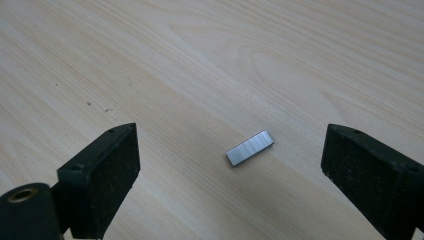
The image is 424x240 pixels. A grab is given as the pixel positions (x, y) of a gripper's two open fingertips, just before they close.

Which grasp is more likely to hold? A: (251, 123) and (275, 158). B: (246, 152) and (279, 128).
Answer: A

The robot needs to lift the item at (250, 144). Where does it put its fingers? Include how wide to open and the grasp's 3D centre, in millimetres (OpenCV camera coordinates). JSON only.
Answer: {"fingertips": [[237, 130], [262, 168]], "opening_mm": 35, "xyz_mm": [30, 23, 171]}

